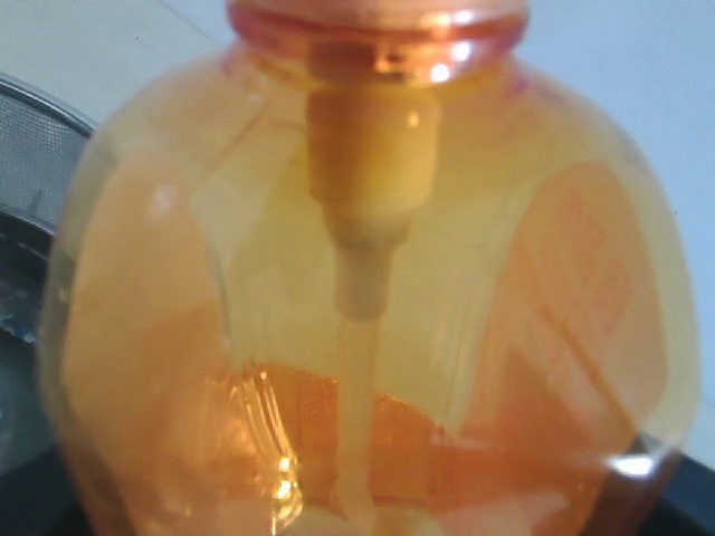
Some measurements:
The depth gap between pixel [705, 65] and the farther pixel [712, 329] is 8 cm.
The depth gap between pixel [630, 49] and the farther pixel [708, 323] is 7 cm.
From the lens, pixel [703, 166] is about 32 cm away.
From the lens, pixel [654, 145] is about 32 cm away.
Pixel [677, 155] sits 32 cm from the camera.
